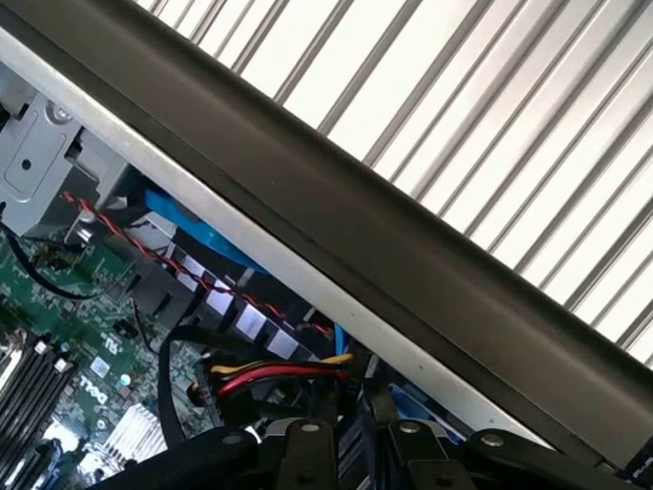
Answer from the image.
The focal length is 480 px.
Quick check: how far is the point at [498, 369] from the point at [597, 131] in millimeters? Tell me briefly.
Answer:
223 mm
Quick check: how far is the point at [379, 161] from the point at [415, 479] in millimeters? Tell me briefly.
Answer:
264 mm
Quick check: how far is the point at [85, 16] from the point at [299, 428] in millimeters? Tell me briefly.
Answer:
168 mm
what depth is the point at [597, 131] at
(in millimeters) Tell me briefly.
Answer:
Depth: 304 mm.
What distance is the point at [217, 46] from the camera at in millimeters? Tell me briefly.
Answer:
346 mm or so.
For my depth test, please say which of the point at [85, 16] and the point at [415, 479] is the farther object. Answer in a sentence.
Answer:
The point at [85, 16] sits farther back.
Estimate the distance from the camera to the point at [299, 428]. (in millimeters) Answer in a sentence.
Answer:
Its depth is about 106 mm.
